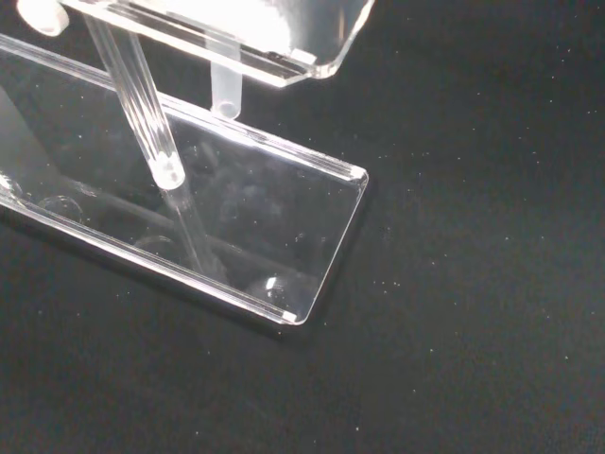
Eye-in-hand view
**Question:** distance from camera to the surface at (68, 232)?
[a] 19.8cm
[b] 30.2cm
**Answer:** b

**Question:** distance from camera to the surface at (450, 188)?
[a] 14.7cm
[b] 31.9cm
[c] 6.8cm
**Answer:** b

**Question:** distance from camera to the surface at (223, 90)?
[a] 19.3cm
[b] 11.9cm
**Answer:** a

